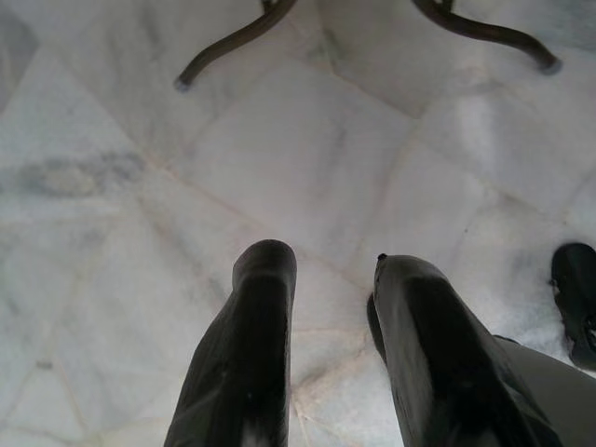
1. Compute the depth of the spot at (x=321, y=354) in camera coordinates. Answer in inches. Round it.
24
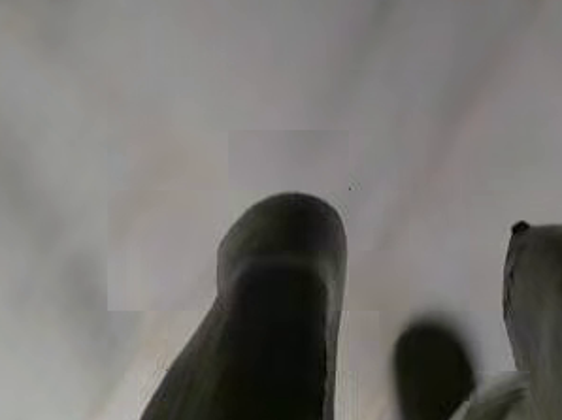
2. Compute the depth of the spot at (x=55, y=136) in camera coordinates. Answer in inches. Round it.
25
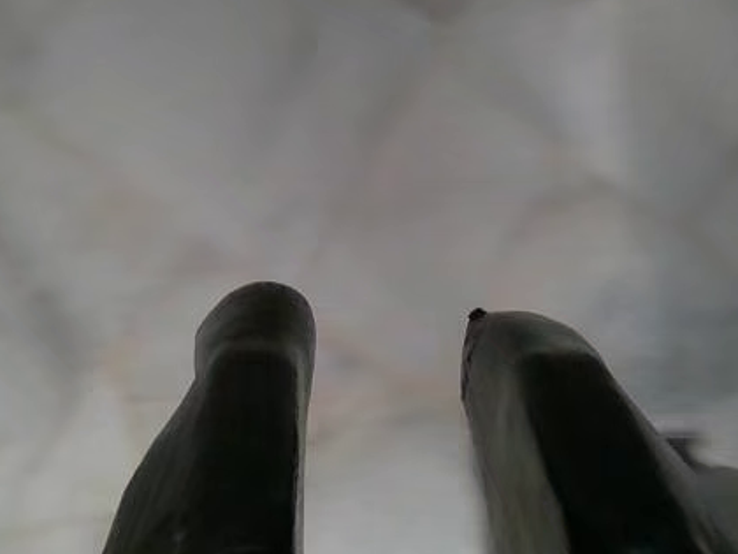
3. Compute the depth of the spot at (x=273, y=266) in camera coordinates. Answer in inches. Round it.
25
